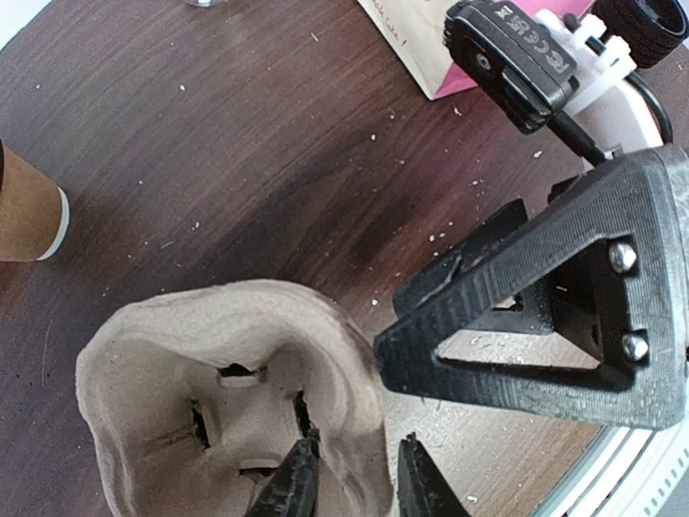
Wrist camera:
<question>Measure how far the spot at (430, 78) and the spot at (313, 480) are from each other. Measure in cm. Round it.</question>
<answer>It's about 24 cm.</answer>
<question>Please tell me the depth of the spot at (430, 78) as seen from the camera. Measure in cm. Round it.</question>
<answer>Depth: 22 cm.</answer>
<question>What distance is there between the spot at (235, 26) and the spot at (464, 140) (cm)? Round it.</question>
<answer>Estimated: 21 cm.</answer>
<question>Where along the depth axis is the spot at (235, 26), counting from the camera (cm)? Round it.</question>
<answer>The camera is 24 cm from the spot at (235, 26).</answer>
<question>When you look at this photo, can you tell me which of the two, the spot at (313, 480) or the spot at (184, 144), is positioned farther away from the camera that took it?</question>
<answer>The spot at (184, 144), by depth.</answer>
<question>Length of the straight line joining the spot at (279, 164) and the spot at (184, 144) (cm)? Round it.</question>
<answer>The distance is about 7 cm.</answer>
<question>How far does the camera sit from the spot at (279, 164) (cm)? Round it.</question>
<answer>The depth is 23 cm.</answer>
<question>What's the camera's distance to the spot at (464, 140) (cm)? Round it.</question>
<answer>The spot at (464, 140) sits about 24 cm away.</answer>
